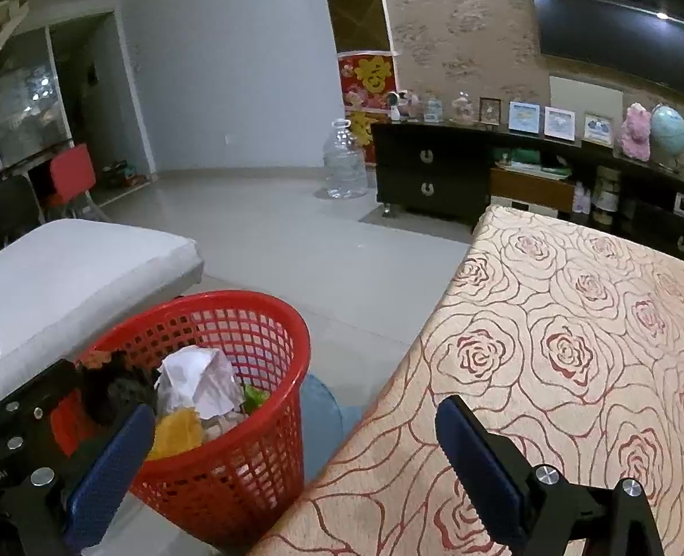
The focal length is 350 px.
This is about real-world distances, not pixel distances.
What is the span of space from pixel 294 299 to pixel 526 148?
105.4 cm

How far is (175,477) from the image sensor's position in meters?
0.145

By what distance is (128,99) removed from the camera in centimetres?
287.0

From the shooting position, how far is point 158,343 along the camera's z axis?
0.310 meters

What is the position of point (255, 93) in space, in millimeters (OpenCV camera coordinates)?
(-561, -1300, 2172)

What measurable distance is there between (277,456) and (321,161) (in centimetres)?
218.1

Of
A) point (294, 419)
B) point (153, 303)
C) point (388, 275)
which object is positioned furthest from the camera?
point (388, 275)

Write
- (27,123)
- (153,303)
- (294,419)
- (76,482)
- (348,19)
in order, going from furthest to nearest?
(27,123)
(348,19)
(153,303)
(294,419)
(76,482)

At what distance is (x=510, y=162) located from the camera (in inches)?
49.38

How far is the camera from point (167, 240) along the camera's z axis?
554mm

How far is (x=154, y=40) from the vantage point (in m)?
2.334

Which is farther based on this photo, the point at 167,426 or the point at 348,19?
the point at 348,19

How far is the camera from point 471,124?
126.6 cm

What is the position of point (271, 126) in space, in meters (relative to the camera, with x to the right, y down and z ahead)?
(-0.462, -1.064, 2.263)

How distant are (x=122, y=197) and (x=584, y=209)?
3723mm

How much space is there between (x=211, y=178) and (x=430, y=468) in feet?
9.778

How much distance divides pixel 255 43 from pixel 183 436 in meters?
2.457

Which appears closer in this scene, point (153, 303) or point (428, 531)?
point (428, 531)

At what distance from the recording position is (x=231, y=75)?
7.184 feet

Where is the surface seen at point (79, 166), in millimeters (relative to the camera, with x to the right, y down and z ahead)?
(-1703, -794, 1783)

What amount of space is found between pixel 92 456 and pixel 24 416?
0.076 metres

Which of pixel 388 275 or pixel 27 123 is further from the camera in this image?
pixel 27 123

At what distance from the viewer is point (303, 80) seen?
194.5 cm
